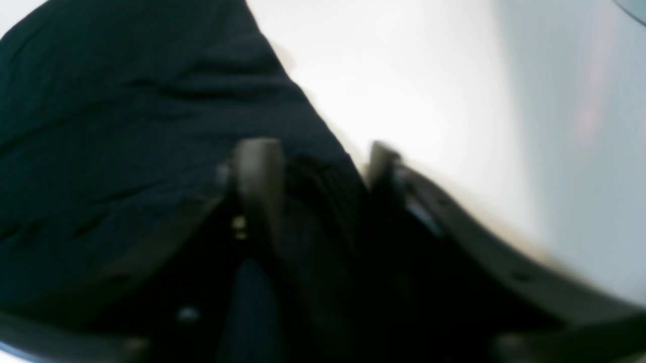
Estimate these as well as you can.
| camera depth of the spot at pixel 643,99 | 11.3 cm |
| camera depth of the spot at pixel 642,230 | 10.1 cm |
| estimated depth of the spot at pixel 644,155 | 10.7 cm |
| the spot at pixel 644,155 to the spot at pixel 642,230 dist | 3.1 cm |
